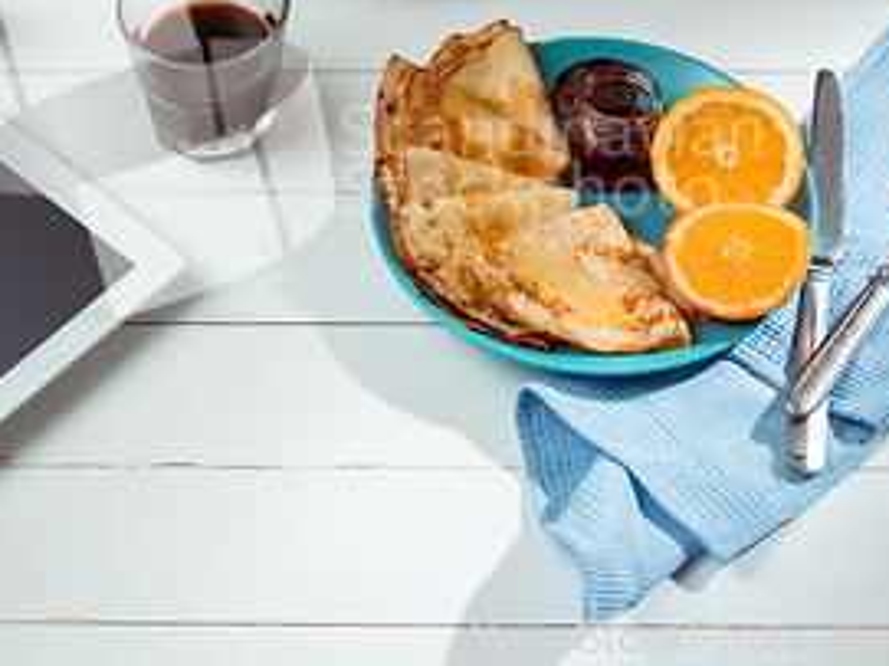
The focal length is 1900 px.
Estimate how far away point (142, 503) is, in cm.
83.6
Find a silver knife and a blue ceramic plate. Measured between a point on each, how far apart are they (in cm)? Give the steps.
Silver knife: at (818, 267), depth ≈ 86.3 cm
Blue ceramic plate: at (624, 205), depth ≈ 89.6 cm
Difference across the image ≈ 8.7 cm
Depth difference = 89.6 - 86.3 = 3.3 cm
Distance = sqrt(difference across the image^2 + depth difference^2) = sqrt(8.7^2 + 3.3^2) = 9.3 cm
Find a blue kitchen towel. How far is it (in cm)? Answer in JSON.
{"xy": [729, 411], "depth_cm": 83.5}
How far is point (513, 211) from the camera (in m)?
0.862
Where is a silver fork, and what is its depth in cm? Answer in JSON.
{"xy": [887, 283], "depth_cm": 85.7}
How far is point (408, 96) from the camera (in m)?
0.889
